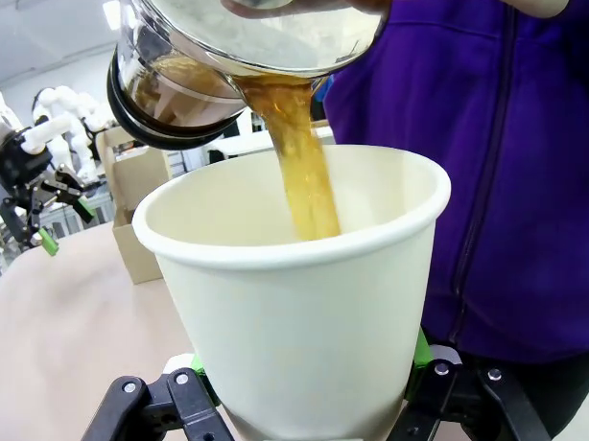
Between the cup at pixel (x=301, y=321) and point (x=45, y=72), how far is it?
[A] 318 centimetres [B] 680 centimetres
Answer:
[B]
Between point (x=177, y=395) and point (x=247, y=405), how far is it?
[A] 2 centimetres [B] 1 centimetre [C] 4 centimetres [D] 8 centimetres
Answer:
[A]
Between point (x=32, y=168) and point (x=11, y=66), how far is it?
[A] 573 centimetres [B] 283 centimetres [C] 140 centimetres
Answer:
[A]
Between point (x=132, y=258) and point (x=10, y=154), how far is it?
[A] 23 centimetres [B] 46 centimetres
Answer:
[A]
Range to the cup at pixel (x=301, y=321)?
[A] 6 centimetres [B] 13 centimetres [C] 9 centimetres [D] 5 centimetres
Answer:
[A]
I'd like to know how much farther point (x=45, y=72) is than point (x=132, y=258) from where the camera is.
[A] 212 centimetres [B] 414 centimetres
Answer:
[B]
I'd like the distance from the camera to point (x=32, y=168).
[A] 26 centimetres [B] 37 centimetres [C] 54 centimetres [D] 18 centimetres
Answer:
[B]
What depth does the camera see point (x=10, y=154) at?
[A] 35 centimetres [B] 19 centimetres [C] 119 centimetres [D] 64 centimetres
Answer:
[A]
